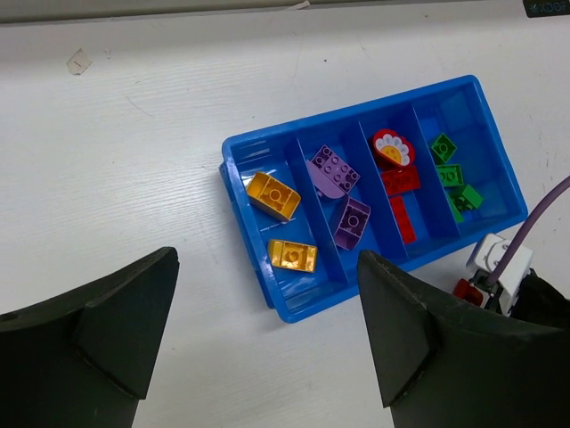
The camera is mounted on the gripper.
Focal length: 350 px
### gripper close to the purple rectangular brick at (349, 220): should it move right or left to back off?
Left

### From the camera's view, is the gripper positioned to the right of the green brick at (442, 147)? (Y/N)
N

### Ignoring horizontal offset, is the green brick at (442, 147) down or up from the purple rectangular brick at (349, 220) in the frame?
Up

